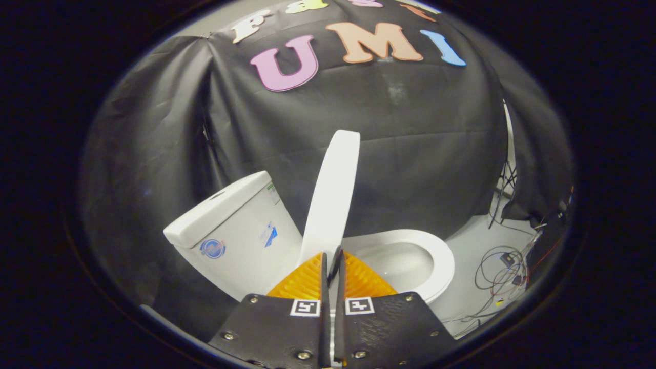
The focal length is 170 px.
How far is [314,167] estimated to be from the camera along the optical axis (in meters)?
0.220

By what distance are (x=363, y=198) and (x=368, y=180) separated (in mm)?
30

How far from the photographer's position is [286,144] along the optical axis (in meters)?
0.211

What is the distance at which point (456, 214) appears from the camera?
0.214 metres

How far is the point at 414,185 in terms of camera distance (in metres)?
0.205

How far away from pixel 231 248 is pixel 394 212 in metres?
0.208

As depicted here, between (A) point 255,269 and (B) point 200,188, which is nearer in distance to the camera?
(A) point 255,269

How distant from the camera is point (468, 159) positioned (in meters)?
0.177

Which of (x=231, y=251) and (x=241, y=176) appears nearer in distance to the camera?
(x=231, y=251)

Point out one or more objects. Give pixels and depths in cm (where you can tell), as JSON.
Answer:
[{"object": "toilet lid", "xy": [332, 195]}, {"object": "tank", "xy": [233, 233], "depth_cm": 9.0}, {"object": "open seat ring", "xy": [442, 259]}, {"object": "floor", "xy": [492, 241]}]

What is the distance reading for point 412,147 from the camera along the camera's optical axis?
187 millimetres

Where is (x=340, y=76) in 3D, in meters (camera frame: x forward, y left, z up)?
(0.162, -0.009, 0.165)

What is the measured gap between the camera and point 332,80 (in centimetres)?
16.7

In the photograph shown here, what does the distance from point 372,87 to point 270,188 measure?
0.178 m

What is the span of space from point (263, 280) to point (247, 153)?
0.196 m

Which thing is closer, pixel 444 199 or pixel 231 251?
pixel 231 251

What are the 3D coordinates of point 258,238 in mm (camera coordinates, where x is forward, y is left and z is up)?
(111, 54, -40)

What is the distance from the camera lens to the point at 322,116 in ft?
0.625
